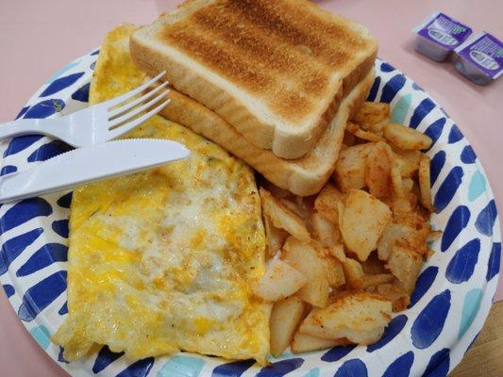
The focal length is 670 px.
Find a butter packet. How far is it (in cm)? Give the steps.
Location: (440, 36)
Edges: (414, 45), (469, 27)
Apparent span = sqrt((469 - 414)^2 + (45 - 27)^2) = 58 px
Real span: about 3.8 cm
Distance from the camera = focal length * real span / apparent span = 670 * 3.8 / 58 = 43.9 cm
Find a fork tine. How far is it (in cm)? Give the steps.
Location: (136, 101)
Edges: (108, 116), (168, 83)
Apparent span = sqrt((168 - 108)^2 + (116 - 83)^2) = 68 px
Real span: about 3.4 cm
Distance from the camera = focal length * real span / apparent span = 670 * 3.4 / 68 = 33.5 cm
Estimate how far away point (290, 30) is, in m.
0.382
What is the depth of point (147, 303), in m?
0.296
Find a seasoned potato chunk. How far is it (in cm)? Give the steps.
Location: (350, 319)
Edges: (299, 328), (391, 311)
Apparent span = sqrt((391 - 299)^2 + (328 - 311)^2) = 94 px
Real span: about 4.2 cm
Distance from the camera = focal length * real span / apparent span = 670 * 4.2 / 94 = 29.9 cm
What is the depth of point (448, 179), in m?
0.349
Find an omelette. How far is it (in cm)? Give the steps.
Location: (166, 245)
Edges: (126, 24), (186, 350)
Apparent span = sqrt((186 - 126)^2 + (350 - 24)^2) = 331 px
Real span: about 15.4 cm
Distance from the camera = focal length * real span / apparent span = 670 * 15.4 / 331 = 31.2 cm
